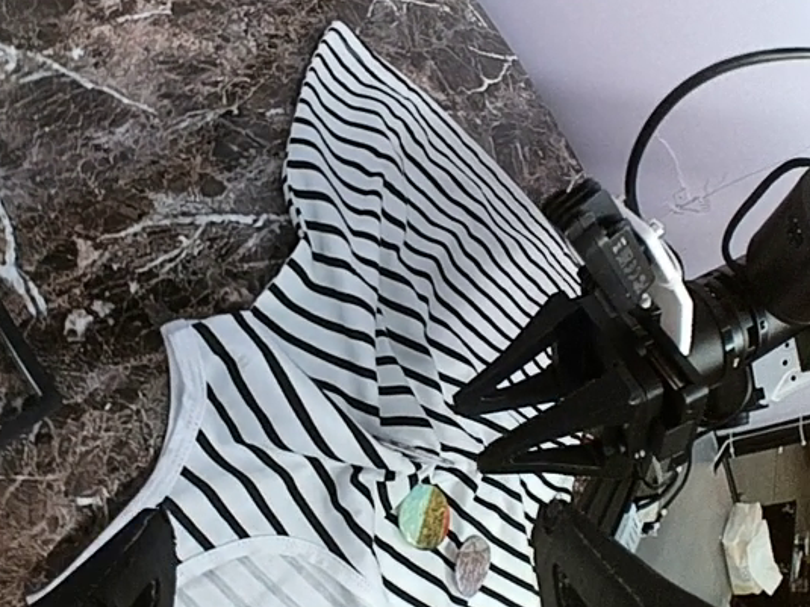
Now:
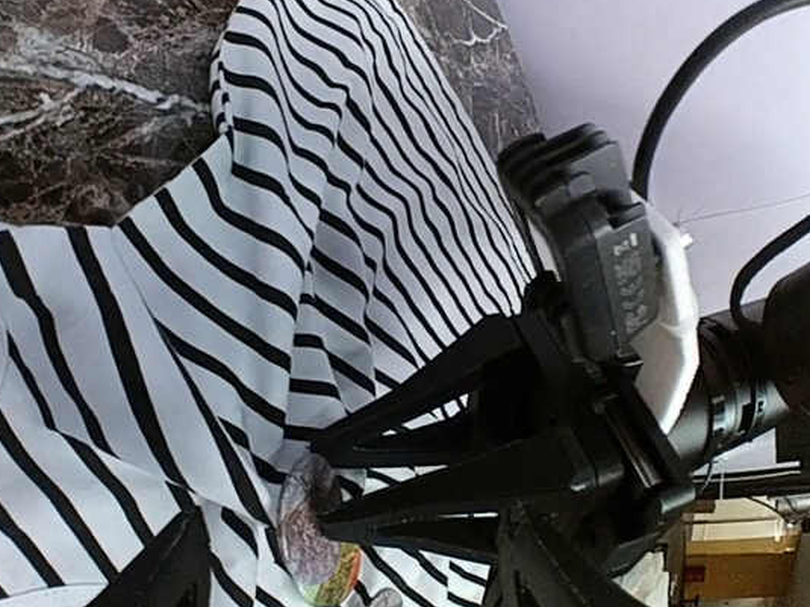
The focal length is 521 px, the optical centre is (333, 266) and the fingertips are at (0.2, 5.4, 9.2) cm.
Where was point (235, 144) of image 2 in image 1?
[311, 240]
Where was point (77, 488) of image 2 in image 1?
[257, 474]
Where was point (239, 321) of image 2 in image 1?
[338, 355]
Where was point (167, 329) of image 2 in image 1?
[298, 366]
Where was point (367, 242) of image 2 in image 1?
[418, 284]
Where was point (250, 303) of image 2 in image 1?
[343, 343]
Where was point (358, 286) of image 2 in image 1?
[415, 317]
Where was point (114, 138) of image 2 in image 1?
[232, 254]
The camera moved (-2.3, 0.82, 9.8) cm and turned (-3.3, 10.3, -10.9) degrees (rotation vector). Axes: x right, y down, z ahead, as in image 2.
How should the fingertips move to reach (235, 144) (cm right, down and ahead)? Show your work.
In image 1: (311, 240)
Lens distortion: too large to triangulate
Estimated depth ≈ 19.1 cm
Right of the camera ≈ -3.7 cm
Down from the camera ≈ -4.6 cm
Offset = (right, down, depth) - fingertips = (-3.7, -4.6, 19.1) - (0.2, 5.4, 9.2) = (-3.9, -10.0, 9.9) cm
Between the fingers? no
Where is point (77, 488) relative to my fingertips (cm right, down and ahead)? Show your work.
In image 1: (257, 474)
Lens distortion: too large to triangulate
Estimated depth ≈ 13.8 cm
Right of the camera ≈ -7.9 cm
Down from the camera ≈ 6.9 cm
Offset = (right, down, depth) - fingertips = (-7.9, 6.9, 13.8) - (0.2, 5.4, 9.2) = (-8.1, 1.5, 4.6) cm
Between the fingers? no
